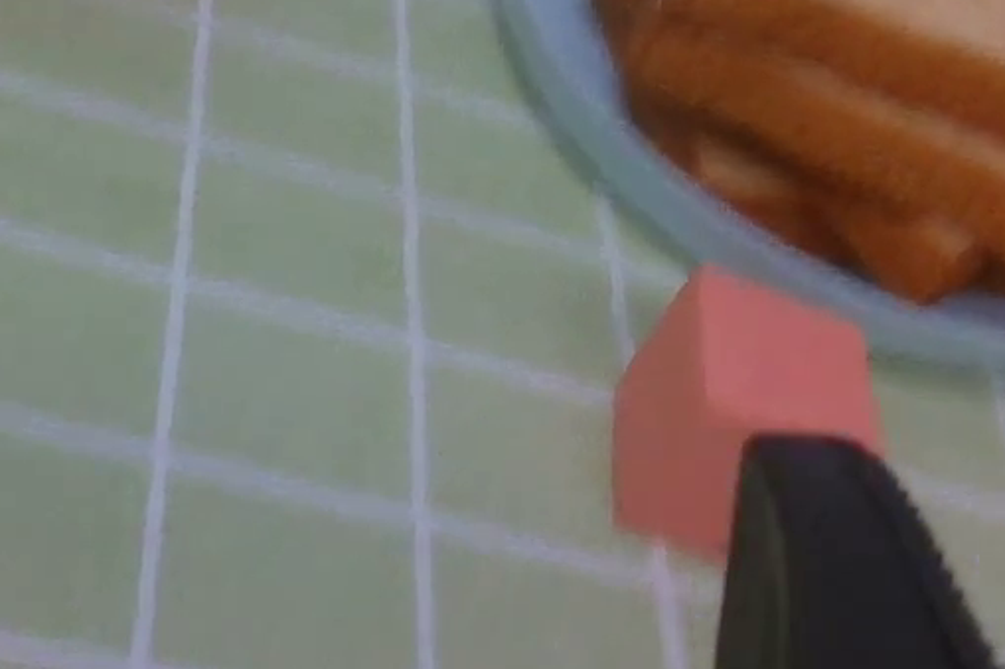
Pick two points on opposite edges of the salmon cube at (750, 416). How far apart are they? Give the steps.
Real size ≈ 4.9 cm
Opposite edges: (694, 557), (797, 303)
Size in the image = √((797 - 694)² + (557 - 303)²) = 274 px
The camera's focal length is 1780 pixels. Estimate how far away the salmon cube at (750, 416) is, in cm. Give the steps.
Distance from the camera = focal length × real size / size in the image = 1780 × 4.9 / 274 = 31.8 cm
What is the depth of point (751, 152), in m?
0.39
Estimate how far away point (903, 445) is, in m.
0.36
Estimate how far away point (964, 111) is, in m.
0.36
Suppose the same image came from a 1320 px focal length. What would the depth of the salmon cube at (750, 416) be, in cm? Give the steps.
Distance from the camera = focal length × real size / size in the image = 1320 × 4.9 / 274 = 23.6 cm
